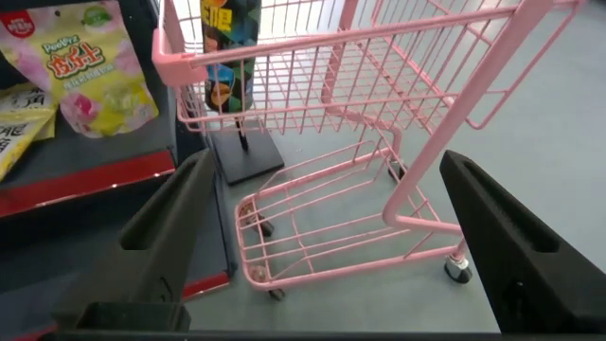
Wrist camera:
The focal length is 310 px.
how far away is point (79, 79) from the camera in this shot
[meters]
The camera is 0.480 m from point (79, 79).
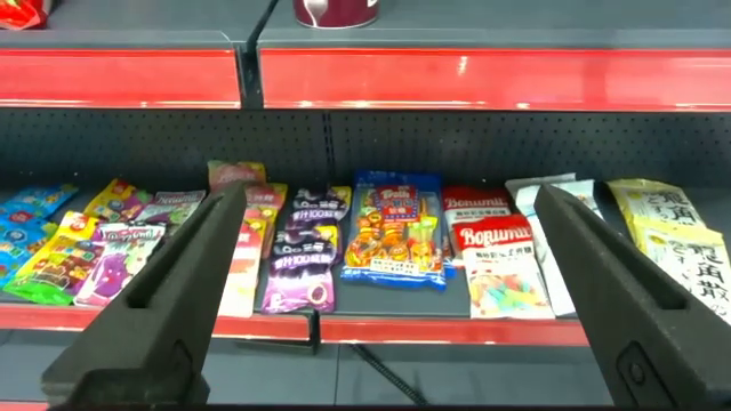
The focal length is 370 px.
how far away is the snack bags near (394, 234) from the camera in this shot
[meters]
The camera is 0.608 m from the snack bags near (394, 234).
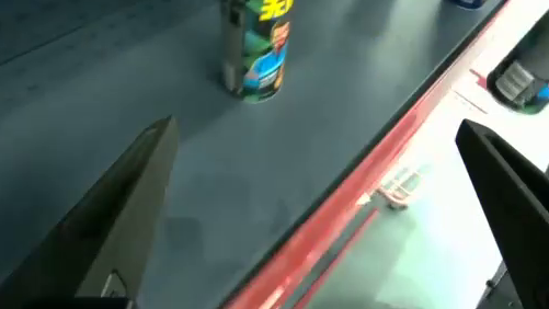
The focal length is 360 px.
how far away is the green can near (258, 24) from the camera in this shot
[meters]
The camera is 0.305 m from the green can near (258, 24).
